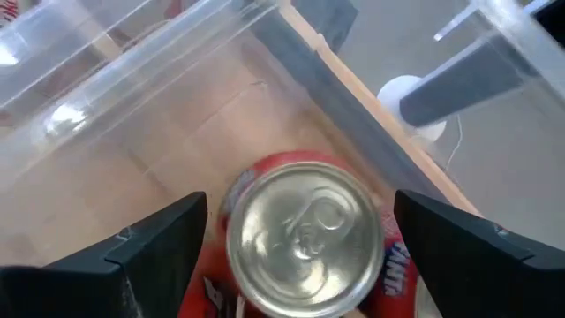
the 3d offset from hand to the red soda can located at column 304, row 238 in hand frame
0.2 centimetres to the left, 0.6 centimetres down and 1.1 centimetres back to get there.
